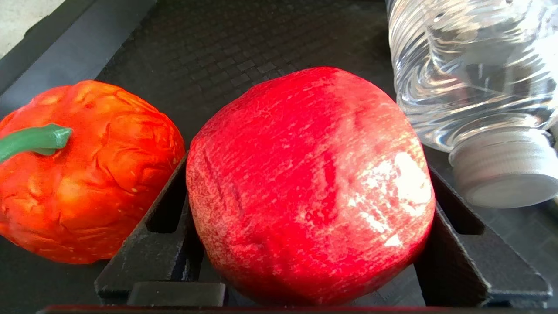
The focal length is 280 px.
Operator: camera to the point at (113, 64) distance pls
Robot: approx. 0.213 metres
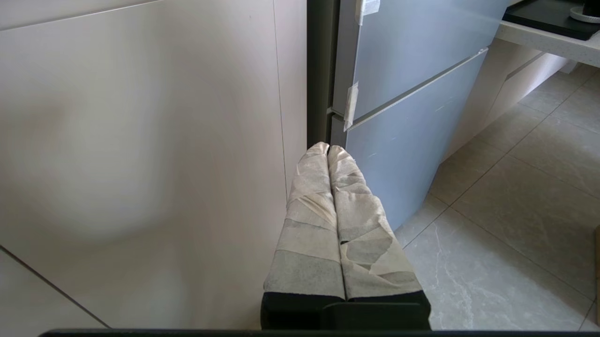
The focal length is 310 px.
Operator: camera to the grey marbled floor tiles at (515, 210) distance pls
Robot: approx. 1.429 metres
